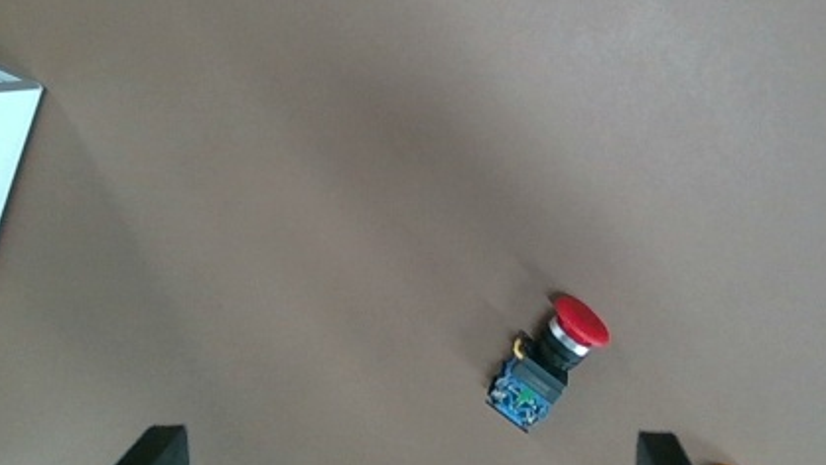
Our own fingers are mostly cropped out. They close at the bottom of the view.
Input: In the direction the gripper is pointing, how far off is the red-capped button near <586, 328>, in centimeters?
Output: 27.5
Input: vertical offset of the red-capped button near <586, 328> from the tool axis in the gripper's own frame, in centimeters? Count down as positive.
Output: 6.3
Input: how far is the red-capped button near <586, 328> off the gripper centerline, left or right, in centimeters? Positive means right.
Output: 8.1
